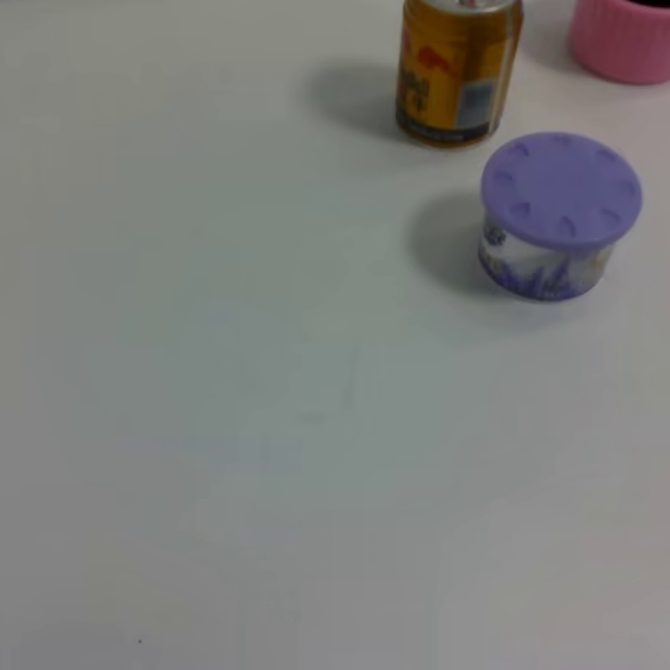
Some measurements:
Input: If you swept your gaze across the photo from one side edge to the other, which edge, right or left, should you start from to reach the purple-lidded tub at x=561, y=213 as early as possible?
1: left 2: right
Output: 2
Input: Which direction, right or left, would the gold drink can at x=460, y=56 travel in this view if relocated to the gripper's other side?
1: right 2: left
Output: 2
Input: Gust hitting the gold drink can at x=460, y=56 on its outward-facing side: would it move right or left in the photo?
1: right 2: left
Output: 2
